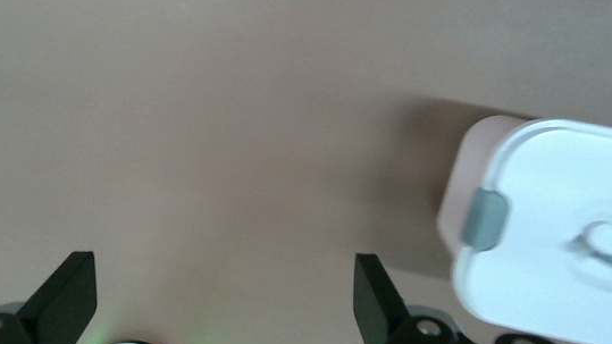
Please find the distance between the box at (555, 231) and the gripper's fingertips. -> My estimate: 0.448 metres.
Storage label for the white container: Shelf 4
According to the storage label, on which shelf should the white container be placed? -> Shelf 4
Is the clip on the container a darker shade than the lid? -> Yes, it is darker.
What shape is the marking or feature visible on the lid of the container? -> The lid bears a circular feature near the right edge of the photo.
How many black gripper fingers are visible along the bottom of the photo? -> Two
